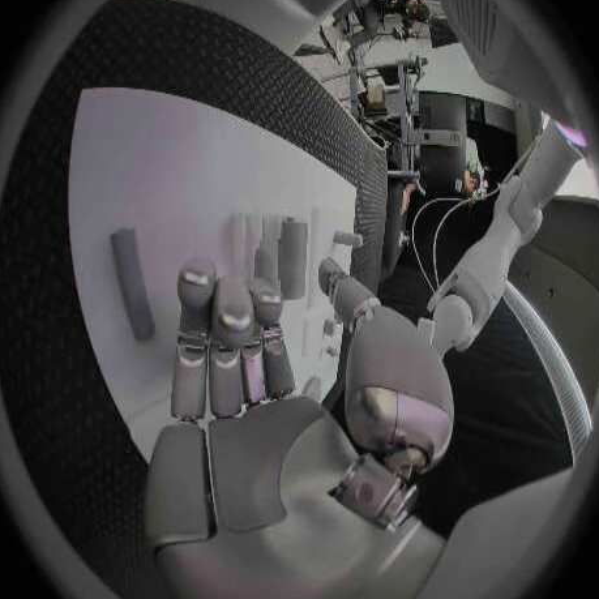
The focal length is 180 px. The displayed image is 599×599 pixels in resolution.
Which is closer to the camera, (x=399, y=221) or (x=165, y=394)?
(x=165, y=394)

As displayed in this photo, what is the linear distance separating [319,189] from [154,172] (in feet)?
0.618

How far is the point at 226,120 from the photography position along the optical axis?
101 mm

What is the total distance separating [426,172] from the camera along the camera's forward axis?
2.903ft

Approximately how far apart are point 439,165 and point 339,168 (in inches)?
45.41

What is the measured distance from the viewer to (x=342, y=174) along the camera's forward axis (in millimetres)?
269

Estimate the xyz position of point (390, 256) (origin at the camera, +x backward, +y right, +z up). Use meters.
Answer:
(-1.352, 0.769, 0.288)

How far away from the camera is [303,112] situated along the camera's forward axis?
6.52 inches

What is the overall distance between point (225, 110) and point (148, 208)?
0.083 m

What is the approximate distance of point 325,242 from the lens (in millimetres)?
249

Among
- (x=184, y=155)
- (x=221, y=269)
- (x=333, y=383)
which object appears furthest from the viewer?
(x=333, y=383)

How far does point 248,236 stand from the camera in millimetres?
144

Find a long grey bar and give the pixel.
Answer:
[133,283]

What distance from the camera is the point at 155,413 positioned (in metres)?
0.098

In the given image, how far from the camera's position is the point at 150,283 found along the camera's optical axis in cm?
8.8

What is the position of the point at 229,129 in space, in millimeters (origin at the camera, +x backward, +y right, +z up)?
(-105, -54, 105)

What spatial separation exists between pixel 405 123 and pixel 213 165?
4.343ft
